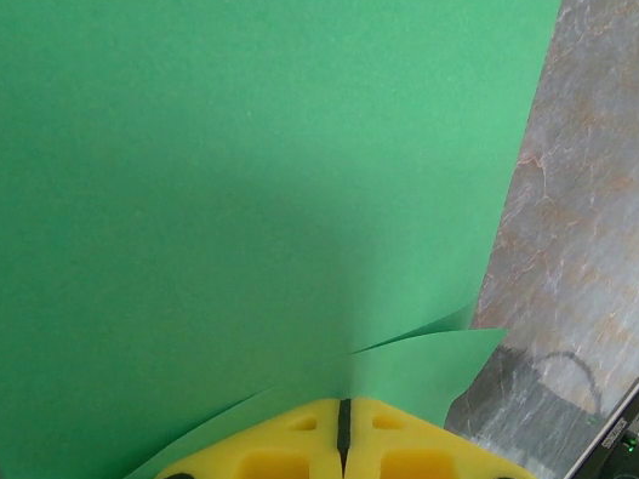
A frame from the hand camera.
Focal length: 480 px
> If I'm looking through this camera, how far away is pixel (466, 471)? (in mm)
Roughly 63 mm from the viewpoint.
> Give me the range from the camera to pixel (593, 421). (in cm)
Around 31.5 cm.
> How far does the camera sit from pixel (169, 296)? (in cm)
Maybe 5.9 cm.
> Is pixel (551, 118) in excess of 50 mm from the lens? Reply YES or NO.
YES
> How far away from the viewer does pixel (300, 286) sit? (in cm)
Depth: 7.4 cm.
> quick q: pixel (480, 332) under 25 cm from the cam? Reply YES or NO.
YES
